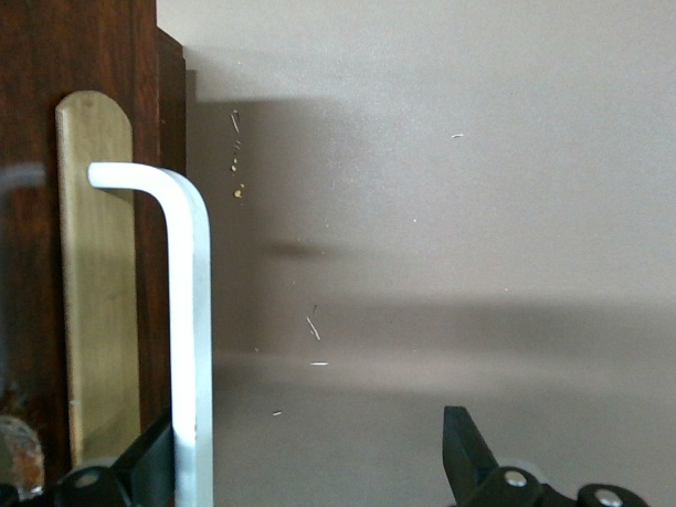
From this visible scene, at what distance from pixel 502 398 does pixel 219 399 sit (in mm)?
189

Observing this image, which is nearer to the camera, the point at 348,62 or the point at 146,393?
the point at 146,393

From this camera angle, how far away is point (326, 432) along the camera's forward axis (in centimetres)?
28.7

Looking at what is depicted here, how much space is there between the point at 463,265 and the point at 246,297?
141 millimetres

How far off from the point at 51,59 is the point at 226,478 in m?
0.282

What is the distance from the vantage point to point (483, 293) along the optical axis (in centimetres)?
25.7

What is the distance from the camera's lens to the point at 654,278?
0.238m

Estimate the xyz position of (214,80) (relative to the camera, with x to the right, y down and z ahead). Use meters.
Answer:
(-0.079, -0.111, 0.275)

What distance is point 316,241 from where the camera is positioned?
0.898 ft

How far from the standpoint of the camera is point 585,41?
23.2 centimetres

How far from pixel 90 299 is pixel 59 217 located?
0.027 m

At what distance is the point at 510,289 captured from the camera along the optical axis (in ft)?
0.833

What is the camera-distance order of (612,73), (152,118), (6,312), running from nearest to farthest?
(6,312), (152,118), (612,73)

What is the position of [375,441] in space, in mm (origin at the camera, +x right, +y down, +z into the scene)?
(24, 124, 281)

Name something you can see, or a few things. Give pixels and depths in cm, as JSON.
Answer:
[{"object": "handle bar", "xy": [193, 316], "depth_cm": 12.3}, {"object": "brass plate", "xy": [99, 294], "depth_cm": 14.1}]

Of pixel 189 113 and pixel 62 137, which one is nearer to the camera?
pixel 62 137

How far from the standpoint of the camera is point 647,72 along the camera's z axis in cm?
22.8

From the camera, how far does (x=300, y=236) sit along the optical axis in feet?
0.903
